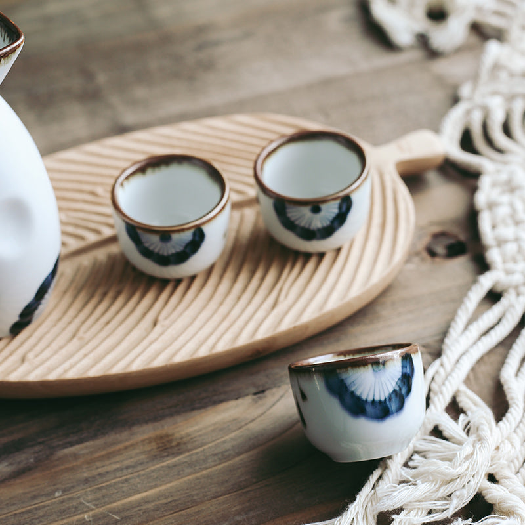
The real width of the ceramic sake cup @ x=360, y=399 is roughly 4.7 cm.
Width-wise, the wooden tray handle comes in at 2.1 cm.
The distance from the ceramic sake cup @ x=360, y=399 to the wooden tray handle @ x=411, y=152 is 19.1 cm.
